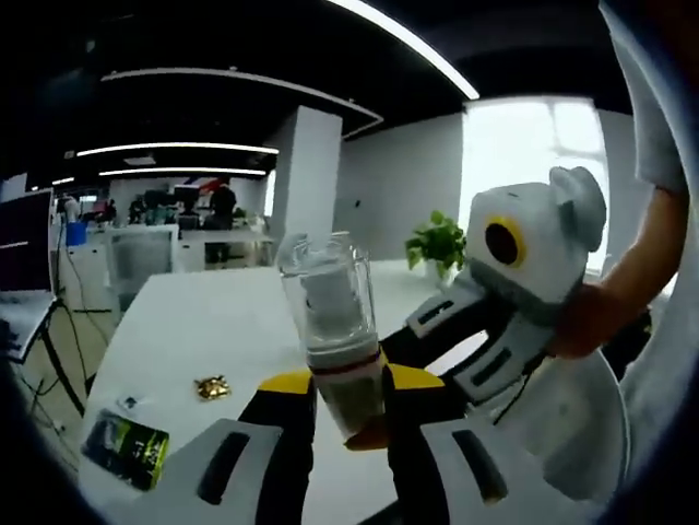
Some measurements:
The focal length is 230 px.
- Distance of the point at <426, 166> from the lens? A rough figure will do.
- approximately 273 centimetres
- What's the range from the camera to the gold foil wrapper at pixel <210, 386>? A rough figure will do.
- approximately 31 centimetres
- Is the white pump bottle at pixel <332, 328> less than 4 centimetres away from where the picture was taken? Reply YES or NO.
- NO
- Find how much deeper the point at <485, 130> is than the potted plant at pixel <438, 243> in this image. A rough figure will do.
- approximately 95 centimetres
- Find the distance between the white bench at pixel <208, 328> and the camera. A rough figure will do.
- approximately 50 centimetres
